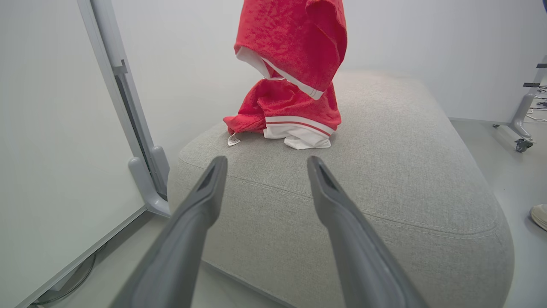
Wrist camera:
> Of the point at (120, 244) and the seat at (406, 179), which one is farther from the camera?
The point at (120, 244)
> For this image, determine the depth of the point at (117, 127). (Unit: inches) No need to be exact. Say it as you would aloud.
Twenty-two inches
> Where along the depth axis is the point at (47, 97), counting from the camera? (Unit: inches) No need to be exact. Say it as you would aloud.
Sixteen inches
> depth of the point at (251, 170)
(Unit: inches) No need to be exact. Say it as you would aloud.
Thirteen inches
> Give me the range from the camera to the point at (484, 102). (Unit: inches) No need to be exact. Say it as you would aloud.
Forty inches
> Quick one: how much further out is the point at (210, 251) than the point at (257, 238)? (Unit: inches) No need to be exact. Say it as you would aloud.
Three inches
